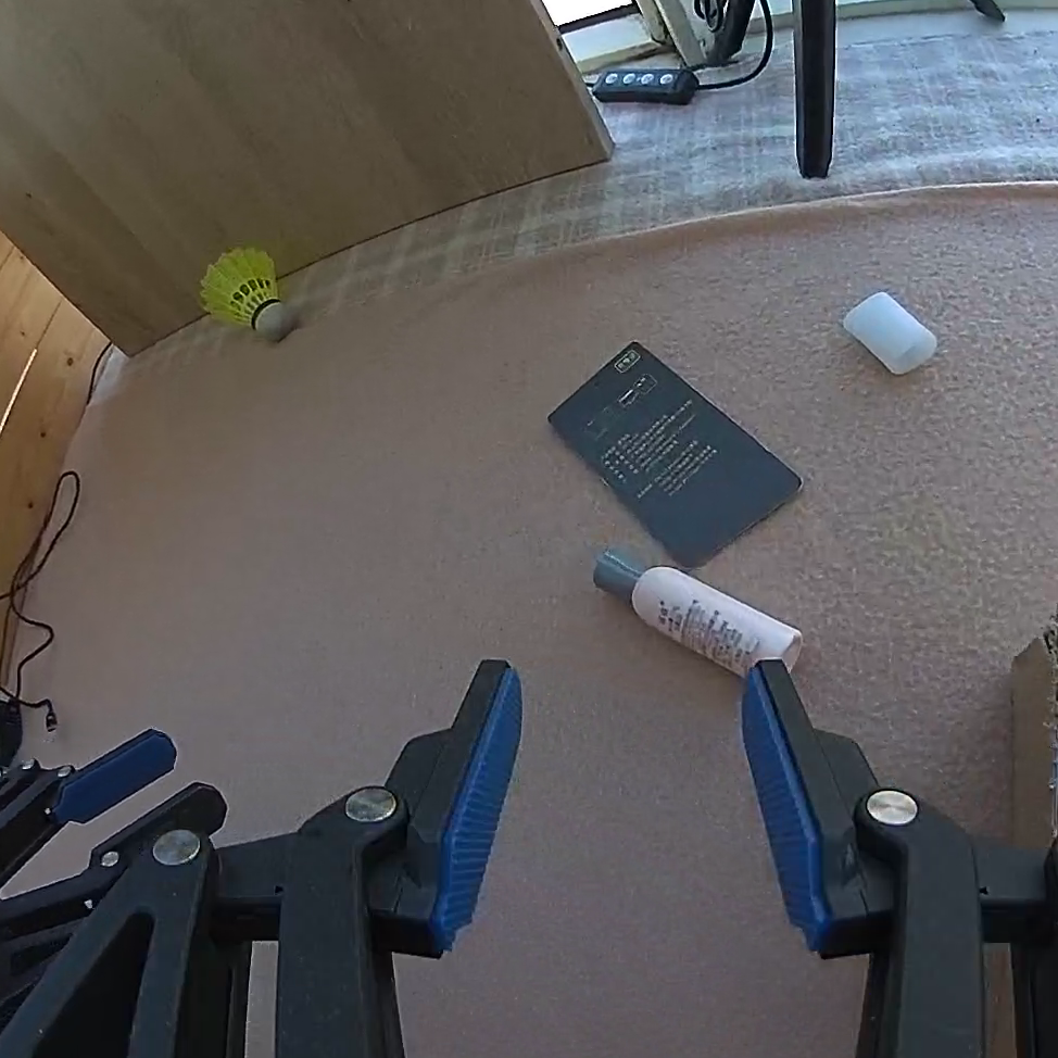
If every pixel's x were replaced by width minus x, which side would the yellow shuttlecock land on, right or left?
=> right
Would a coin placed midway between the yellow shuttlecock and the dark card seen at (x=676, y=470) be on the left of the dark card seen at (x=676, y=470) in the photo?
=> yes
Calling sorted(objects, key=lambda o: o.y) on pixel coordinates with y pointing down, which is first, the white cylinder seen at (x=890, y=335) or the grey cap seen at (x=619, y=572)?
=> the white cylinder
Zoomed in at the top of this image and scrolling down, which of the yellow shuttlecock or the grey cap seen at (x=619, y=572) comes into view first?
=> the yellow shuttlecock
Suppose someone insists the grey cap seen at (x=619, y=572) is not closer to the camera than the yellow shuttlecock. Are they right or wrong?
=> wrong
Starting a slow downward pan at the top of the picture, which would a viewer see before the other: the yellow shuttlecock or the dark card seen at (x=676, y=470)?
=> the yellow shuttlecock
